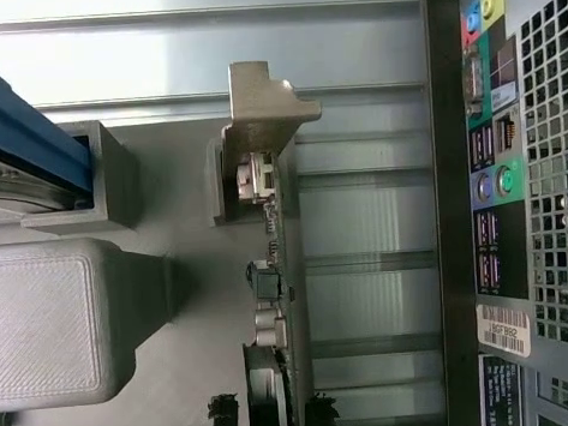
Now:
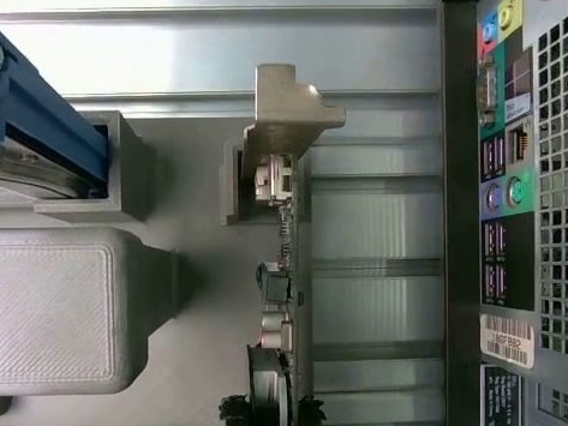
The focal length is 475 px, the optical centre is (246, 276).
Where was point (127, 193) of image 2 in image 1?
[113, 202]
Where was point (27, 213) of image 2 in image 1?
[14, 228]
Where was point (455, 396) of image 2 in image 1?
[455, 388]
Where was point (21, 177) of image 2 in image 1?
[3, 193]
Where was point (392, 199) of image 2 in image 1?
[383, 194]
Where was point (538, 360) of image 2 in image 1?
[535, 348]
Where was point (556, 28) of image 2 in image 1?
[538, 15]
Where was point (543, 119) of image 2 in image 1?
[529, 107]
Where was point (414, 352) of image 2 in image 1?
[413, 345]
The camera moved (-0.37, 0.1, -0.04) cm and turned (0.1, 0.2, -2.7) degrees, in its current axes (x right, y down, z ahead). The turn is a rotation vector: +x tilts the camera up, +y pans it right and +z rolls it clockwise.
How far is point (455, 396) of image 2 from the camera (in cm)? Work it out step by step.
Match in image 1: (455, 388)
Lens distortion: small
Corrected for the turn = (455, 388) rotated by (-0.1, -0.2, 2.7) degrees = (448, 398)
Shift in x = 448 - 455 = -7 px, too small to triangulate
Depth ~ 21.2 cm
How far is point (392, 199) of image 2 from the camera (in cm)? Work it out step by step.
Match in image 1: (383, 194)
Lens distortion: small
Corrected for the turn = (383, 194) rotated by (-0.1, -0.2, 2.7) degrees = (385, 201)
Shift in x = 385 - 392 = -7 px, too small to triangulate
Depth ~ 22.1 cm
